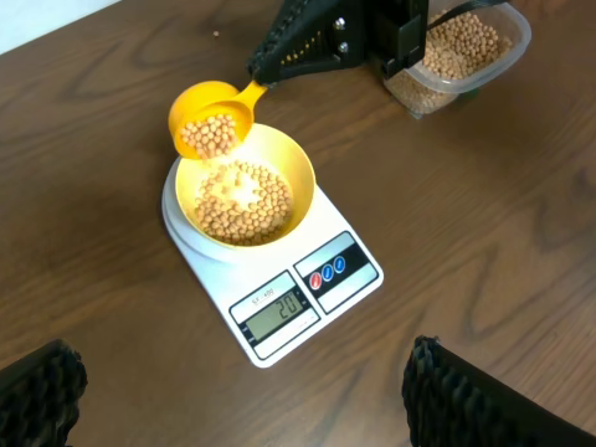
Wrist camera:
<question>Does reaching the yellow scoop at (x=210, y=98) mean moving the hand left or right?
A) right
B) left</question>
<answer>B)</answer>
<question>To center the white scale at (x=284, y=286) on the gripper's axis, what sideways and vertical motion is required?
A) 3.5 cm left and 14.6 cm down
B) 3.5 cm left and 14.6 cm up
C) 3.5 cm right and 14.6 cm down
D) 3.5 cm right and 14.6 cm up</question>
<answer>C)</answer>
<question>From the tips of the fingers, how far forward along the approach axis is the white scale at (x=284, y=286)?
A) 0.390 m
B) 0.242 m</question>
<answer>B)</answer>
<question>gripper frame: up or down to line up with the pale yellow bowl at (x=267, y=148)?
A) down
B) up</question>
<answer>A)</answer>
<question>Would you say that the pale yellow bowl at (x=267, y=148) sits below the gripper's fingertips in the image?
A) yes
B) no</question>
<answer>B)</answer>
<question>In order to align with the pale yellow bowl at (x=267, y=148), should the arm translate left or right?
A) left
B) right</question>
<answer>B)</answer>
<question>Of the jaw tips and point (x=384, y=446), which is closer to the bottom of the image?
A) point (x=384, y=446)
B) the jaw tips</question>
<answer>A)</answer>
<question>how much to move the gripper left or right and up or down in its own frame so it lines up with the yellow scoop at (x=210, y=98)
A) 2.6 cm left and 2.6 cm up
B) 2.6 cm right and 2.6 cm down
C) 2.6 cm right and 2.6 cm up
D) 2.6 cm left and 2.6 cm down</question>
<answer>A)</answer>
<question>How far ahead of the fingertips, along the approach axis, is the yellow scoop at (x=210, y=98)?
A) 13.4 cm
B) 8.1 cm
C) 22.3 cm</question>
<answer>C)</answer>
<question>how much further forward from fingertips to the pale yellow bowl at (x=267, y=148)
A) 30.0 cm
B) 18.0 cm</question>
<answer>A)</answer>
